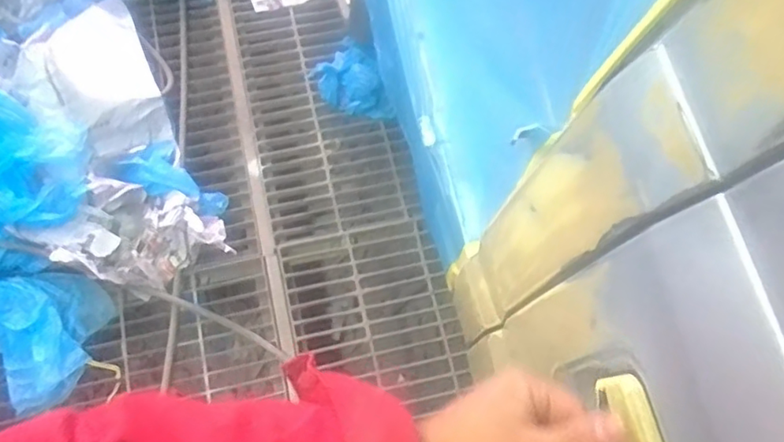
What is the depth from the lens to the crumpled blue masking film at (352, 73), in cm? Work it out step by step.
Opposite edges: (347, 37), (374, 119)
Real span parallel to the image plane ≈ 24.2 cm
Span in the image = √((374 − 347)² + (119 − 37)²) = 86 px
Focal length ≈ 590 px
Distance from the camera = focal length × real span ÷ span in the image = 590 × 24.2 ÷ 86 = 166.0 cm
